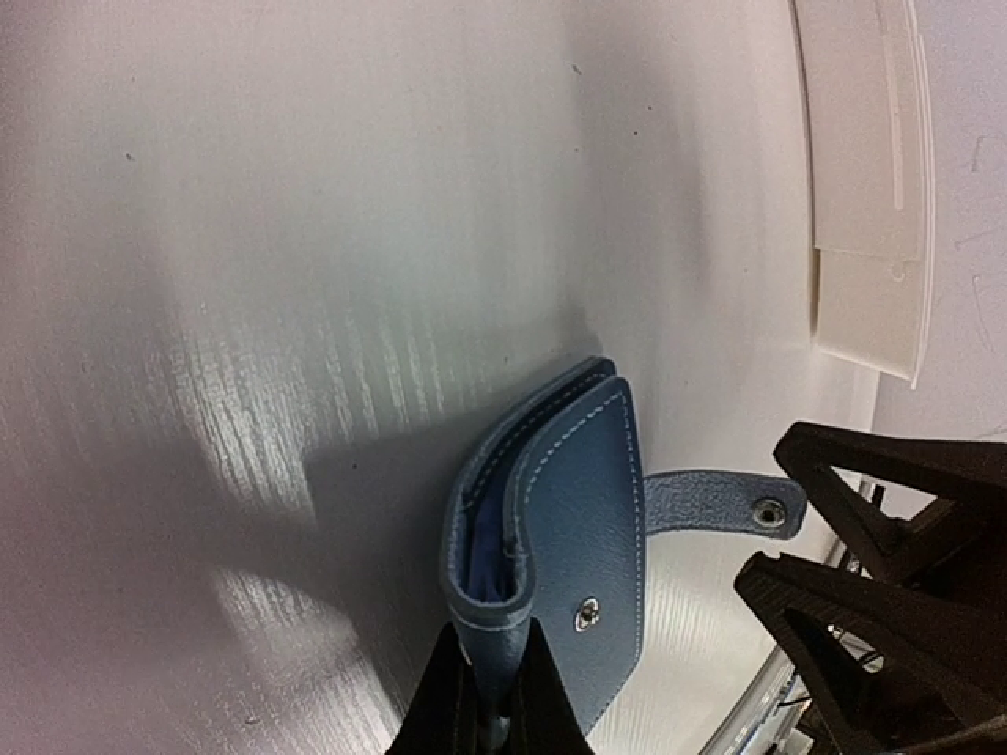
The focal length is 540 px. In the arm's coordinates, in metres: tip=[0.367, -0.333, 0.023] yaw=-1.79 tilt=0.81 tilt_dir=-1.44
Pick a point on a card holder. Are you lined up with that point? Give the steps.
Card holder: at (582, 521)
Where the gripper would land, going straight down: (441, 616)
Gap right in the picture ≈ 0.028 m
Gap up in the picture ≈ 0.018 m
Picture right, in the arm's axes = (cos(yaw), sin(yaw)) = (cos(-1.79), sin(-1.79)) = (-0.217, -0.976)
Picture up, in the arm's axes = (-sin(yaw), cos(yaw)) = (0.976, -0.217)
Move = gap right × picture right + gap up × picture up = 0.028 × (-0.217, -0.976) + 0.018 × (0.976, -0.217) = (0.011, -0.031) m
New position = tip + move = (0.367, -0.333) + (0.011, -0.031) = (0.378, -0.364) m
Length of the move = √(0.011² + (-0.031)²) = 0.033 m
Lined up (within 0.02 m)? 0.033 ≥ 0.02, so no
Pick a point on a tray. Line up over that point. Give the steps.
Tray: at (866, 189)
Where the gripper would land, going straight down: (441, 616)
Gap right in the picture ≈ 0.225 m
Gap up in the picture ≈ 0.116 m
Picture right, in the arm's axes = (cos(yaw), sin(yaw)) = (cos(-1.79), sin(-1.79)) = (-0.217, -0.976)
Picture up, in the arm's axes = (-sin(yaw), cos(yaw)) = (0.976, -0.217)
Move = gap right × picture right + gap up × picture up = 0.225 × (-0.217, -0.976) + 0.116 × (0.976, -0.217) = (0.064, -0.245) m
New position = tip + move = (0.367, -0.333) + (0.064, -0.245) = (0.431, -0.578) m
Length of the move = √(0.064² + (-0.245)²) = 0.253 m
Lined up to begin with (within 0.02 m)? 0.253 ≥ 0.02, so no
